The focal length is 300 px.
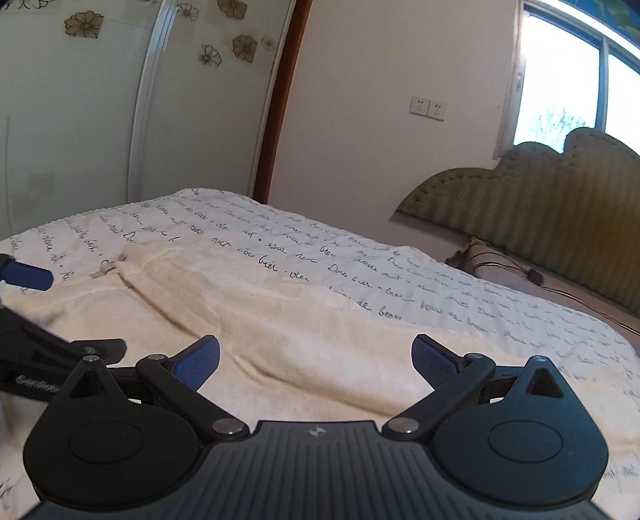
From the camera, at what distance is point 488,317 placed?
0.456 m

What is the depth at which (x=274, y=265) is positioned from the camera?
0.466 m

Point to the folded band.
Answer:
[280,320]

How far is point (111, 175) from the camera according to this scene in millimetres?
782

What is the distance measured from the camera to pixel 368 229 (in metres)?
1.516

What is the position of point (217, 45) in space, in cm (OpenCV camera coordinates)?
(-42.8, -94.5, 94.3)

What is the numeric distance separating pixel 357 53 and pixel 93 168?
1.347m

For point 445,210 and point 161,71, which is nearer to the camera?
point 161,71

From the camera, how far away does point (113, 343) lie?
0.506ft

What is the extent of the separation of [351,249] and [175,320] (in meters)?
0.408

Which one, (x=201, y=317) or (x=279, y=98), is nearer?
(x=201, y=317)

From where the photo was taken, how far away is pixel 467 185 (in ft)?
3.994

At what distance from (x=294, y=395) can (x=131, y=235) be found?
0.387 m

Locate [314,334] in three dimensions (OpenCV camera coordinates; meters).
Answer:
(-0.004, 0.063, 0.286)

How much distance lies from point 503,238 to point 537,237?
0.179 m

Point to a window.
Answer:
(568, 80)

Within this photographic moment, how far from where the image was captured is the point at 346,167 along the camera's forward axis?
147.5cm

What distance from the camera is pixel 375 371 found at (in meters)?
0.252
